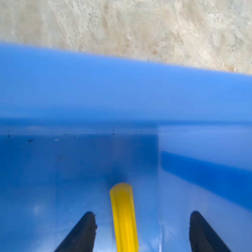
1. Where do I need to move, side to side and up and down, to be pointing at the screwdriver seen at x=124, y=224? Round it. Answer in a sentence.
Getting the TCP in line with the screwdriver seen at x=124, y=224 takes 0 inches left and 1 inch down.
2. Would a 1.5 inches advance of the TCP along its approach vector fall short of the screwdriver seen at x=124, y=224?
no
